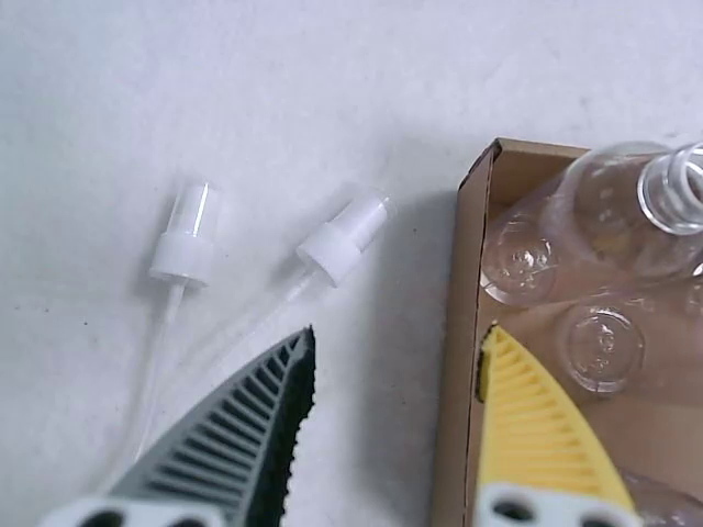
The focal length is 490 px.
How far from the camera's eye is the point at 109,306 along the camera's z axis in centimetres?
20.9

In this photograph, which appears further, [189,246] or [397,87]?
[397,87]

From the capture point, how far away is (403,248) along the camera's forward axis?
0.742ft

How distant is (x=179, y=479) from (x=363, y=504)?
0.452ft

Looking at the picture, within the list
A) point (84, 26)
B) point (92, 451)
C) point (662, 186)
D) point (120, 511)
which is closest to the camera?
point (120, 511)

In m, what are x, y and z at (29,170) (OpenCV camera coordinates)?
(-0.142, -0.042, 0.219)

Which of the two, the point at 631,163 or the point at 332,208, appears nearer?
the point at 631,163

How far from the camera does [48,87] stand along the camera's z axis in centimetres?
23.0

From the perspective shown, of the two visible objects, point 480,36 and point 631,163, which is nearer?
point 631,163

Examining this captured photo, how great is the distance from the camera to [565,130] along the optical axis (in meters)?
0.248

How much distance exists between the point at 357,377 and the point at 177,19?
19.3 centimetres

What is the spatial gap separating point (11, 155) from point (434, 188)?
0.627 feet

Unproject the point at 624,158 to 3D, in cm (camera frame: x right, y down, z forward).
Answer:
(7.5, -2.9, 13.6)

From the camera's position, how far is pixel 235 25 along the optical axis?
246mm

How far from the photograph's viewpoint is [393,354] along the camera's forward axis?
215 millimetres

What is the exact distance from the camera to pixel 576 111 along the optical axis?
0.251 m

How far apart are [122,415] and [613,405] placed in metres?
0.207

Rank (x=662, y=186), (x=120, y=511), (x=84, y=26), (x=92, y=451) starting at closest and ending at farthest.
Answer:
(x=120, y=511) < (x=662, y=186) < (x=92, y=451) < (x=84, y=26)

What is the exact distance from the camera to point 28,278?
209 millimetres

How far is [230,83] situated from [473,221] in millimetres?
133

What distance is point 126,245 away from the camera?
0.706 feet

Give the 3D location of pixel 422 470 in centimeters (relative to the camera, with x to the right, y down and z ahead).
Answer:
(2.9, 8.5, 20.5)
